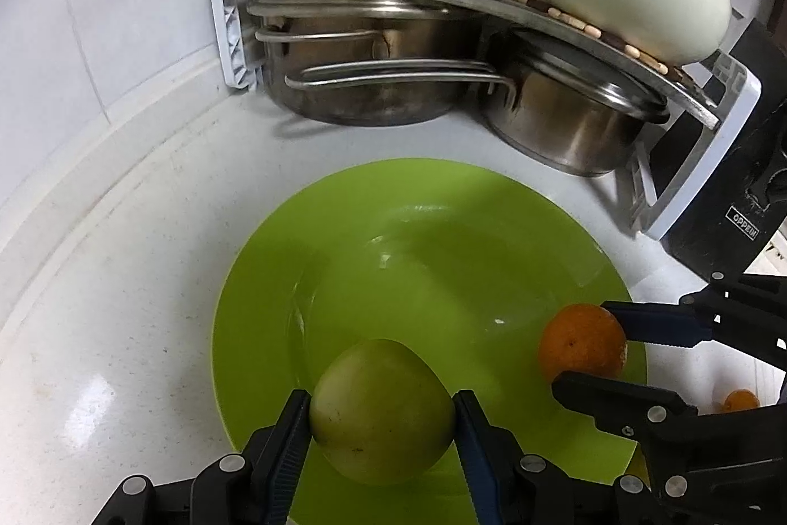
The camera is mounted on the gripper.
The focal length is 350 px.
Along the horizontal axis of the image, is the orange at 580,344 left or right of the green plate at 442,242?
Right

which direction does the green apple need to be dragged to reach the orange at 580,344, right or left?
Right

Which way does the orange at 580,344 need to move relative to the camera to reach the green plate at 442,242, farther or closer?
Farther

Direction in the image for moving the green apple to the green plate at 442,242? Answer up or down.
Up

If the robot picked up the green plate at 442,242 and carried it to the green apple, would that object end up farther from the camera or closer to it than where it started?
Closer

